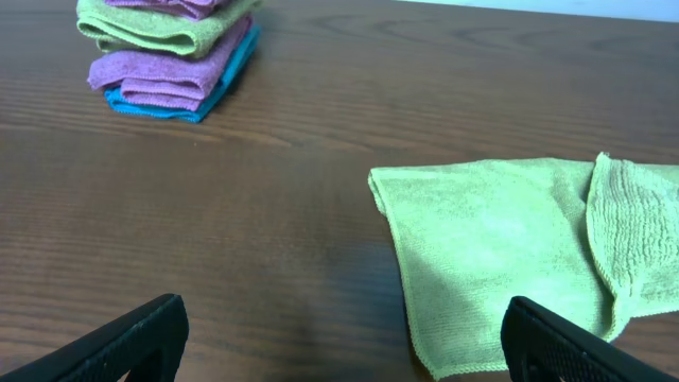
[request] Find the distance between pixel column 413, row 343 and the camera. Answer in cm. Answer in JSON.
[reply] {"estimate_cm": 20.6}
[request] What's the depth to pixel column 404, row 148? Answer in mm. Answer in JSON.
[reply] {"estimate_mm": 321}
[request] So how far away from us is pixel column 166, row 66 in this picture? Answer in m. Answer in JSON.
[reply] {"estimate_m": 0.302}
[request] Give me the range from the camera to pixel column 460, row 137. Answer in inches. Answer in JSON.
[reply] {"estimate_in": 13.2}
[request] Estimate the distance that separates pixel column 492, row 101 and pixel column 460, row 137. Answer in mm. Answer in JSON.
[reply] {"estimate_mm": 81}
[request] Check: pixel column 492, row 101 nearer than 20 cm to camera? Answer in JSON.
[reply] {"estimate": false}
